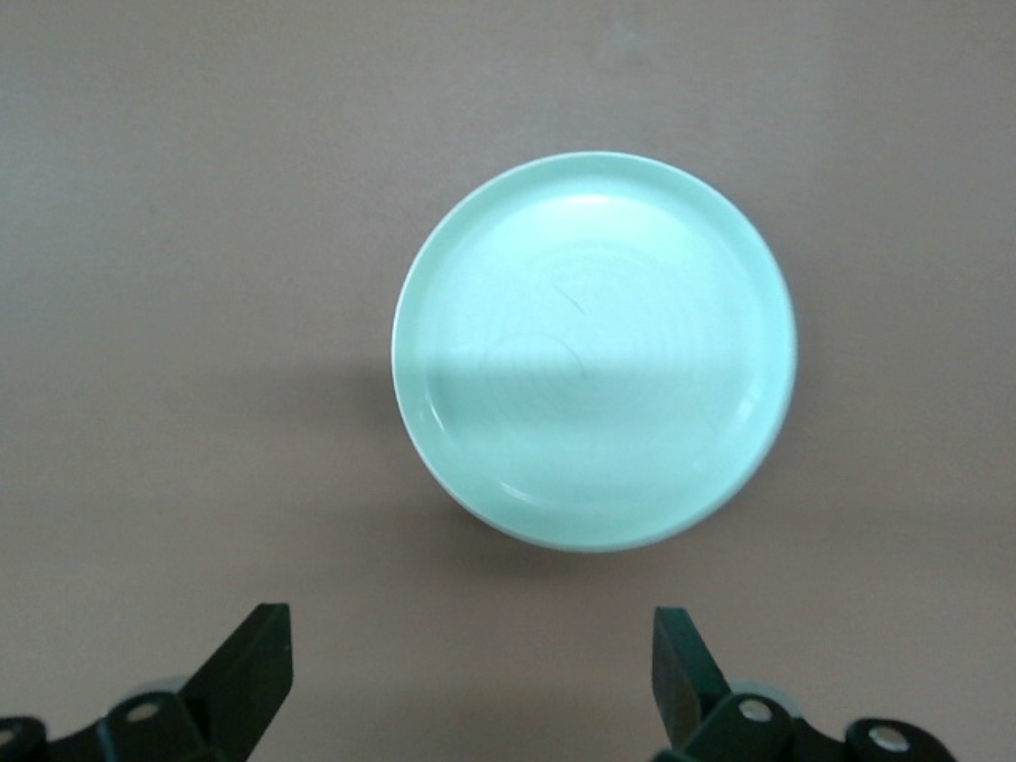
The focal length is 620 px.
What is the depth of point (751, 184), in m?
0.282
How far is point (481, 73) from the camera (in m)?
0.278
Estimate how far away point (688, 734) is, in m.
0.117
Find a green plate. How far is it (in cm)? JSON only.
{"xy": [594, 348], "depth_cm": 29.7}
